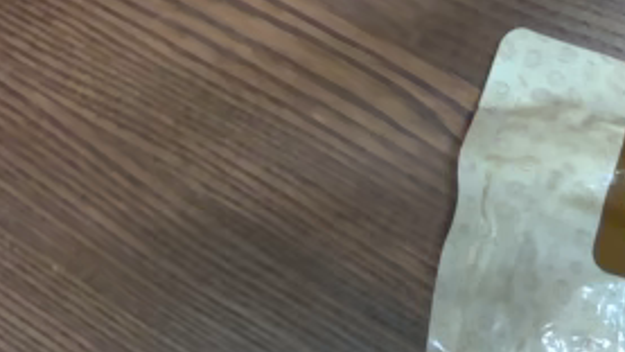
How much distance separates the camera from the point at [380, 199]? A rough figure will do. 232 millimeters
How far is the point at [380, 199] away from the point at [436, 195]? A rough figure will do. 18 millimeters
Which one's nearer, the point at [19, 305] or the point at [560, 201]? the point at [560, 201]
Between the point at [522, 197] and the point at [344, 16], what's closest to the camera? the point at [522, 197]
